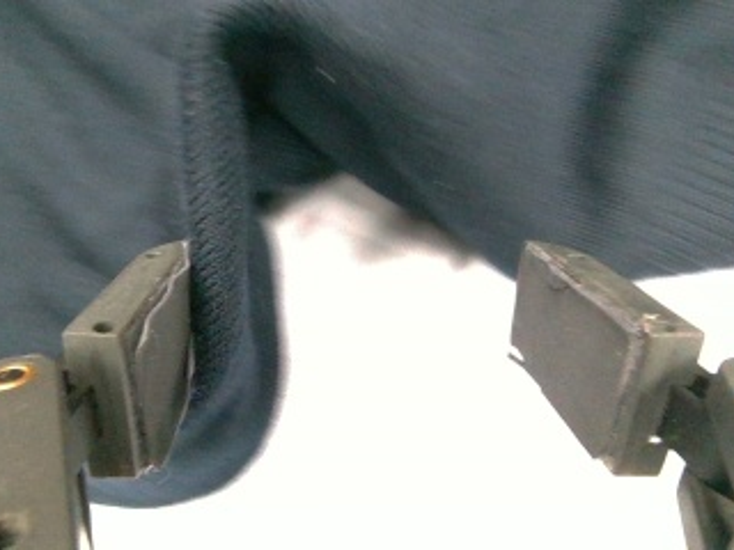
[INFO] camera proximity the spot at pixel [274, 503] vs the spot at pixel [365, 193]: the spot at pixel [274, 503]
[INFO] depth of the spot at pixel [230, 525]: 0.129 metres
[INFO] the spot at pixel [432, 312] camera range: 0.150 metres
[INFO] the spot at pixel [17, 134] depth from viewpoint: 0.178 metres
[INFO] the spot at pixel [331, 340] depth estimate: 0.150 metres
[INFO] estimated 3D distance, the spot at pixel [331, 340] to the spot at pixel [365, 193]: 0.050 metres
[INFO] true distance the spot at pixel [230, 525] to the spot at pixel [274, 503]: 0.013 metres
